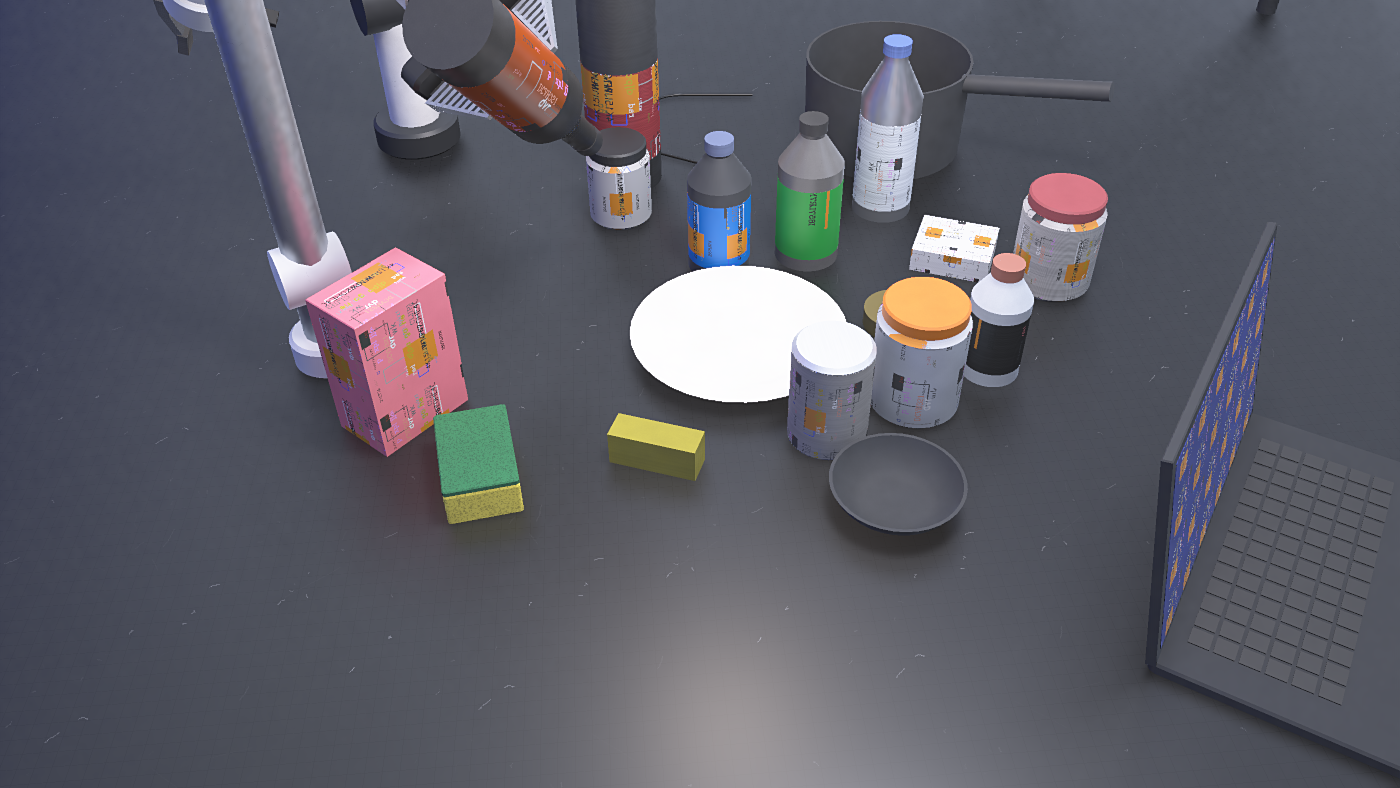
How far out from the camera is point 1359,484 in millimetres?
1041

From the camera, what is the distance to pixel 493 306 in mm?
1264

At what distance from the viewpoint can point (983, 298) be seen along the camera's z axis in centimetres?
110.9

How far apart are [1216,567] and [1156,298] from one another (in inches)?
15.14

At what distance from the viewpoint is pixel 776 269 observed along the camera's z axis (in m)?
1.309

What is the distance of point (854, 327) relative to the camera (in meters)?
1.055

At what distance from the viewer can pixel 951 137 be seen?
144.0cm

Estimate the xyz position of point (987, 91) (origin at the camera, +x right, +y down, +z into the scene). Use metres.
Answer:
(0.335, -0.353, 1.389)

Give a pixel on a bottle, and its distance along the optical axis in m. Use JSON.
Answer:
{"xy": [888, 136], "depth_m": 1.302}

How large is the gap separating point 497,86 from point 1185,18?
1255mm

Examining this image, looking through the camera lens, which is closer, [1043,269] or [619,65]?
[1043,269]

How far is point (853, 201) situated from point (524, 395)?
47.7cm

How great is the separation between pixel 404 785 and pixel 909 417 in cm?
54.2

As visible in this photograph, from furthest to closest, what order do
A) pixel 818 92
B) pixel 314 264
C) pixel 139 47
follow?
1. pixel 139 47
2. pixel 818 92
3. pixel 314 264

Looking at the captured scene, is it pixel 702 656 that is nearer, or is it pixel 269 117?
pixel 702 656

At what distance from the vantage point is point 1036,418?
1.126m

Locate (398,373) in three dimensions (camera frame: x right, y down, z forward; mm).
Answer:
(-268, -18, 1060)

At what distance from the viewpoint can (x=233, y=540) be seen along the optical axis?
1.021 metres

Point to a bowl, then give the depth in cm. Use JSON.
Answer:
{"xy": [898, 483], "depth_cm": 105.8}
